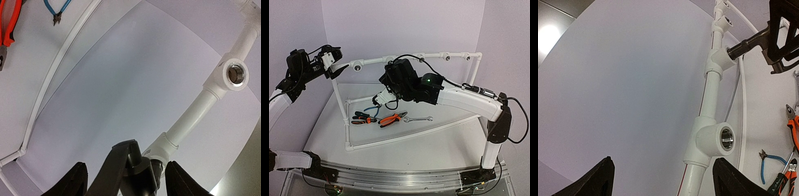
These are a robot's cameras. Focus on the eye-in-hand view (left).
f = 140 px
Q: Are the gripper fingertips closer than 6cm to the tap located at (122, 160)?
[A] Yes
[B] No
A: A
